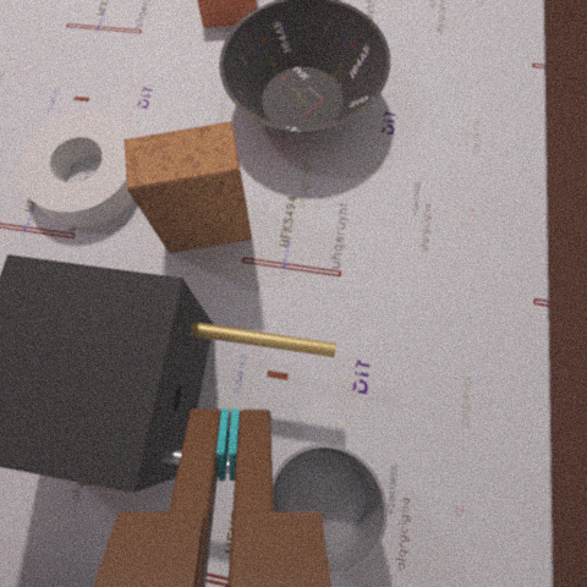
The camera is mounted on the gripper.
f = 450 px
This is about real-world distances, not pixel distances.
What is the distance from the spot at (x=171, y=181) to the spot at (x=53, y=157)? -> 119 mm
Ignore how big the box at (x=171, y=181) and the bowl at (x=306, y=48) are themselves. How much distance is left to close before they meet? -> 30 mm
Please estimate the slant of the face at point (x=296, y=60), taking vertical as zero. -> 36 deg
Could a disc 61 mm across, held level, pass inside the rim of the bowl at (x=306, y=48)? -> Yes
